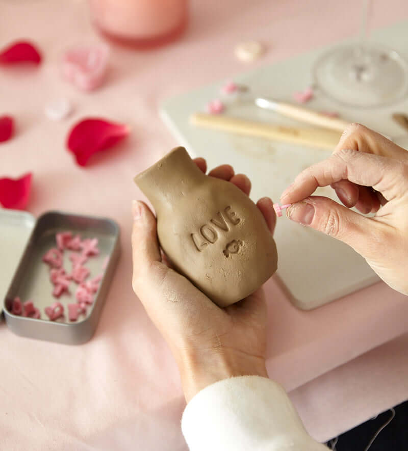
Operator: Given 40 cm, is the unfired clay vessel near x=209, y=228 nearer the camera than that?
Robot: no
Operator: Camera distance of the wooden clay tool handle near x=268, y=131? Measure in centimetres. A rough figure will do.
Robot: ~73 cm
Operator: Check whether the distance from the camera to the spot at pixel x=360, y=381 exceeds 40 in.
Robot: no
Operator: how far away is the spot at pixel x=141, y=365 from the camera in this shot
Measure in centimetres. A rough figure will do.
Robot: ~59 cm
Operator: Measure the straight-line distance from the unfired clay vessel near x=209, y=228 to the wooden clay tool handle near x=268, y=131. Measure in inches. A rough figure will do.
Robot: ~7 in
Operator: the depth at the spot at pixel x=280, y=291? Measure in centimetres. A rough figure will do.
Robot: ~63 cm
